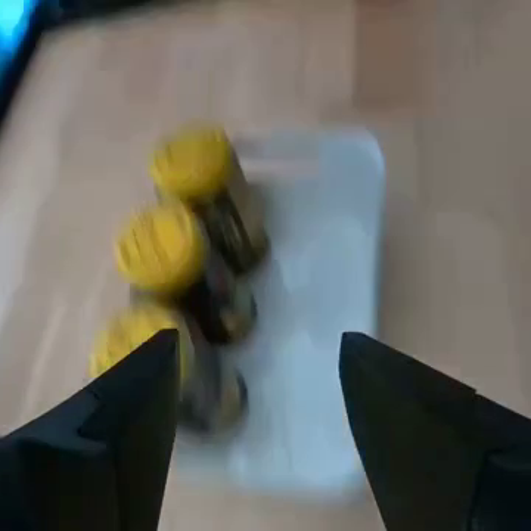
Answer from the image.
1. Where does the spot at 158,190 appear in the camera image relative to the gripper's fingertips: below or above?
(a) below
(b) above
b
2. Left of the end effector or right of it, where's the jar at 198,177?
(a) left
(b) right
a
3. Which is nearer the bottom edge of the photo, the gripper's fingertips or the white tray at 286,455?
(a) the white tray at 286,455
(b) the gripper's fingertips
a
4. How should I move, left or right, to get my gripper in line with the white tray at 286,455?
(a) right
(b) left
a
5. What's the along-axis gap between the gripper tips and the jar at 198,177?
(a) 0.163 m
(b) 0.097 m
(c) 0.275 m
a
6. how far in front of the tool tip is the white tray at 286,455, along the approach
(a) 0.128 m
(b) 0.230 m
a
